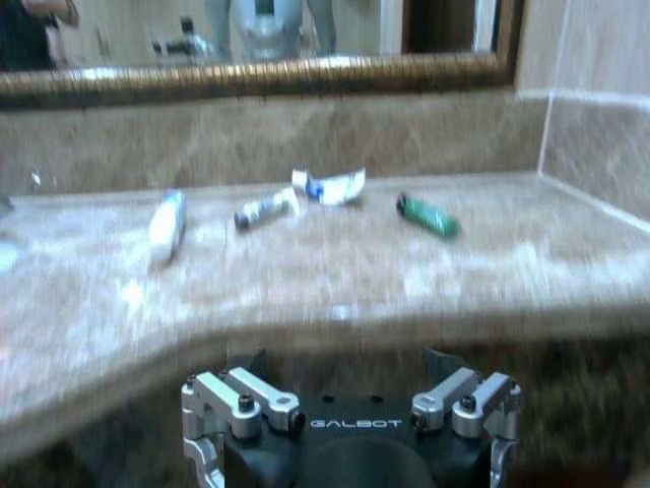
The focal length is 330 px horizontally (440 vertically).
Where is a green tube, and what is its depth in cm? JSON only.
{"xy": [416, 210], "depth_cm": 49.7}
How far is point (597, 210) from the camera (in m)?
0.525
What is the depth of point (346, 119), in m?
0.650
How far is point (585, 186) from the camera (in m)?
0.573
